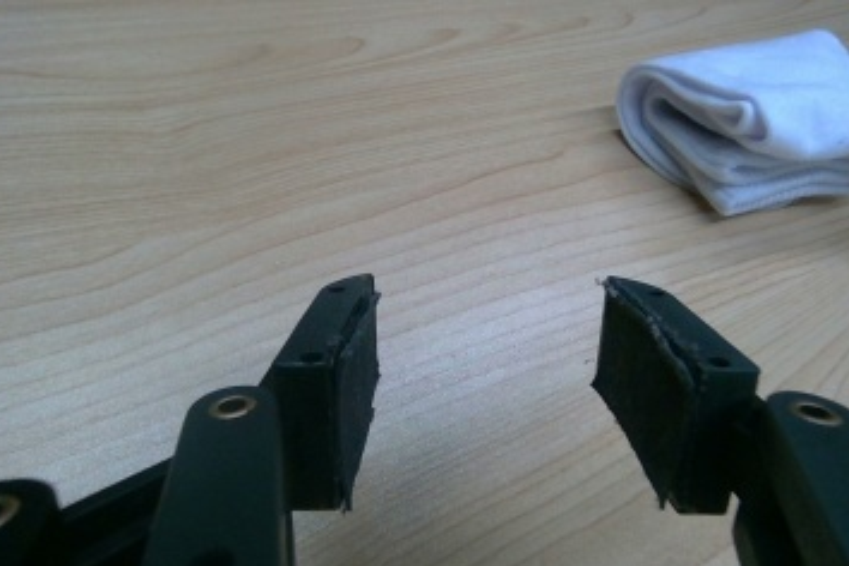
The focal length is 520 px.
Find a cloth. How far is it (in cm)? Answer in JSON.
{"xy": [759, 121], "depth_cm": 16.9}
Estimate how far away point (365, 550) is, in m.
0.11
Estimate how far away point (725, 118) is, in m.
0.18
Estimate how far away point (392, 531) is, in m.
0.12
